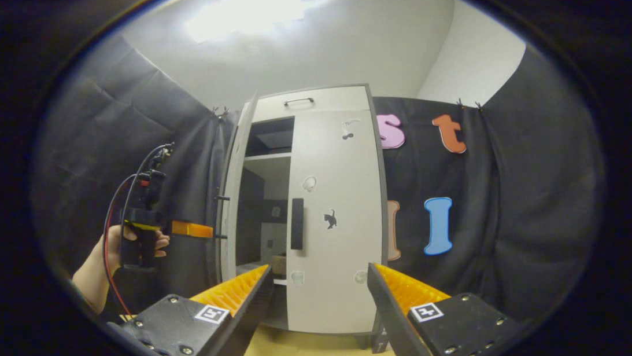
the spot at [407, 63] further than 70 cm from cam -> Yes.
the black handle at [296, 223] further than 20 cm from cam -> Yes.
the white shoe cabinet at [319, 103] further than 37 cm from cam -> Yes.
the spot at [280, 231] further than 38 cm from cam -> Yes.
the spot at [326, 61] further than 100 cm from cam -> Yes.
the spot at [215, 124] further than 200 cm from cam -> No.
